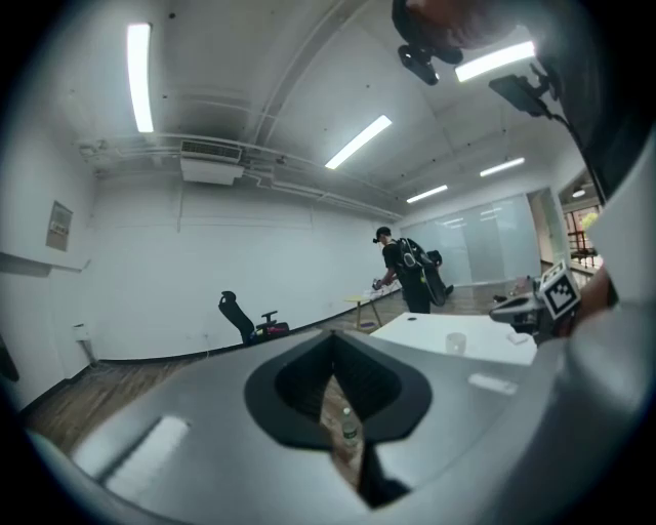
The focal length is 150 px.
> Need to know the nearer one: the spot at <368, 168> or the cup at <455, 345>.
cup at <455, 345>
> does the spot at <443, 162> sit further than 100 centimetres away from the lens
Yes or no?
Yes.
